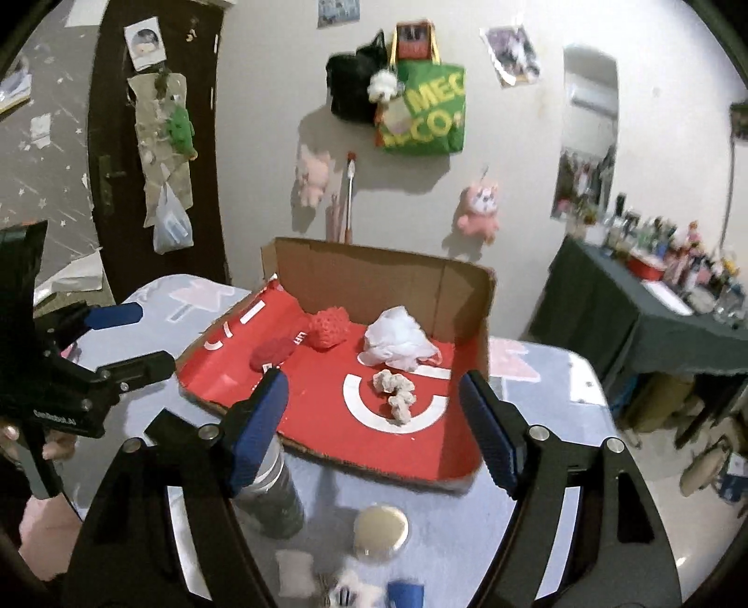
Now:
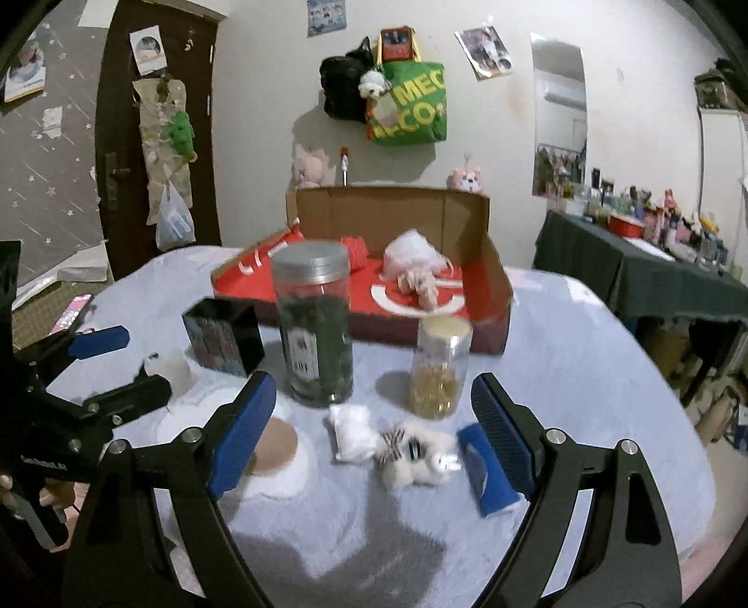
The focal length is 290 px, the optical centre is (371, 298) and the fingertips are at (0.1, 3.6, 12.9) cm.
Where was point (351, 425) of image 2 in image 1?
[292, 572]
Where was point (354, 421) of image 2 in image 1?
[295, 568]
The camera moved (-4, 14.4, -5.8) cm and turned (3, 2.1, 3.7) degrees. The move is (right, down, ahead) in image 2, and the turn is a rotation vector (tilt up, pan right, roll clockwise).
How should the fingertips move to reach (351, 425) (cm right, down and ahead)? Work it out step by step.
In image 1: (292, 572)
Lens distortion: too large to triangulate
Depth by eye ≈ 18.9 cm
Right of the camera ≈ -1.4 cm
Down from the camera ≈ 8.9 cm
Offset = (right, down, depth) − fingertips = (-1.4, 8.9, 18.9) − (0.1, 3.6, 12.9) = (-1.5, 5.3, 6.0) cm
Between the fingers? no
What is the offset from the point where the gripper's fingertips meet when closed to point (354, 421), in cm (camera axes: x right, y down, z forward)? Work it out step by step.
In image 1: (295, 568)
Lens distortion: too large to triangulate
Depth by eye ≈ 19.3 cm
Right of the camera ≈ -1.2 cm
Down from the camera ≈ 8.7 cm
Offset = (right, down, depth) − fingertips = (-1.2, 8.7, 19.3) − (0.1, 3.6, 12.9) = (-1.3, 5.1, 6.4) cm
Between the fingers? no
